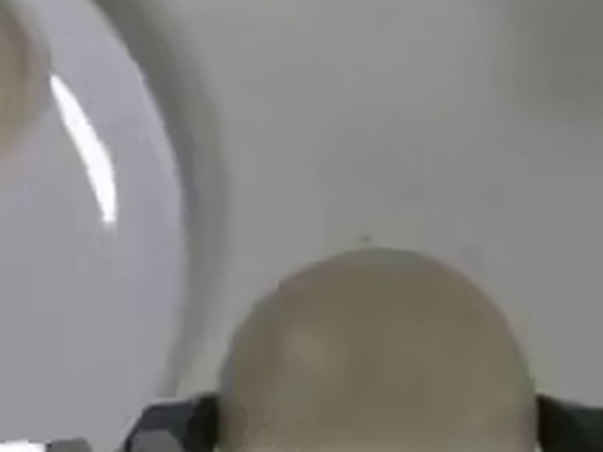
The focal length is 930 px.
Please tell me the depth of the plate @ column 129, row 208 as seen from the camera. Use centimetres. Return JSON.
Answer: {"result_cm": 45.5}
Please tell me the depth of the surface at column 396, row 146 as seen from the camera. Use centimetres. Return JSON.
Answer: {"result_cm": 48.9}
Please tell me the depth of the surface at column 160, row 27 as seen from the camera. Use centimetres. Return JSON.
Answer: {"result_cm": 44.3}
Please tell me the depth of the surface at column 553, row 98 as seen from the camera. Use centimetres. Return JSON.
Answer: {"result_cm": 50.4}
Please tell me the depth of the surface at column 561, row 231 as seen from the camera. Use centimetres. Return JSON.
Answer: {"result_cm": 52.4}
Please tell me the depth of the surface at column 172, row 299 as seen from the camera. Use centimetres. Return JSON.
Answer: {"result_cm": 47.7}
